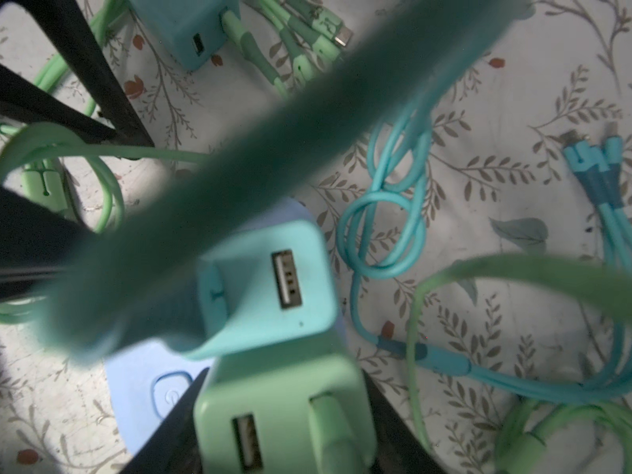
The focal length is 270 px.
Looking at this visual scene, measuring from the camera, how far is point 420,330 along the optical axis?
146mm

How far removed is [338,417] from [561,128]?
0.618ft

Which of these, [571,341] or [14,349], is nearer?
[14,349]

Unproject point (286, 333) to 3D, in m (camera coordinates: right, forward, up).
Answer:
(-0.007, 0.061, -0.021)

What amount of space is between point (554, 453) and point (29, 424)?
0.866 ft

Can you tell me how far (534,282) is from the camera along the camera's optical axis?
150 mm

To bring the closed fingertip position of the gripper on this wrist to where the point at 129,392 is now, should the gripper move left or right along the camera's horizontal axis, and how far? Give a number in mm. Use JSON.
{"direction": "left", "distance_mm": 61}

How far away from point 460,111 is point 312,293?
5.63 inches

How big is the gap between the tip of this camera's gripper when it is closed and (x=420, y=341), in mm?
82

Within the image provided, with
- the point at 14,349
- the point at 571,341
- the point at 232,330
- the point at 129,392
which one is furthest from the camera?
the point at 571,341

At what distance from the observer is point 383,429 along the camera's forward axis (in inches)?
2.71

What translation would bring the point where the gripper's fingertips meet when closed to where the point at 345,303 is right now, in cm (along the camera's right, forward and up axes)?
(2.7, 4.7, 1.6)

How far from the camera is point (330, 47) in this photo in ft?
0.46

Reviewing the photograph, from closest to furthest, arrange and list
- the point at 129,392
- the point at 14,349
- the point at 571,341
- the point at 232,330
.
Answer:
the point at 232,330
the point at 129,392
the point at 14,349
the point at 571,341

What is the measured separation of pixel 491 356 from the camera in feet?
0.49

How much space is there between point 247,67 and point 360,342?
5.91 inches

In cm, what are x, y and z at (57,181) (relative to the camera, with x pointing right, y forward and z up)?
(-13.6, 12.3, 2.8)

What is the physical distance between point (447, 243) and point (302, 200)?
0.08 metres

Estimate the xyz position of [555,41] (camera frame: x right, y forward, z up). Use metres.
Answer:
(0.132, 0.162, 0.102)

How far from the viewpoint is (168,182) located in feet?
0.44

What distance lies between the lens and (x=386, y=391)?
0.14 metres

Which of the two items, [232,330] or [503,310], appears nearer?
[232,330]

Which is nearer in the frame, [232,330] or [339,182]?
[232,330]

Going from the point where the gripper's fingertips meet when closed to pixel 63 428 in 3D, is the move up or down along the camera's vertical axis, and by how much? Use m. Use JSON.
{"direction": "down", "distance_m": 0.042}

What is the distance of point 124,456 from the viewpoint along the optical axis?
12.4 cm

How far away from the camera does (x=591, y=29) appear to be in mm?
165
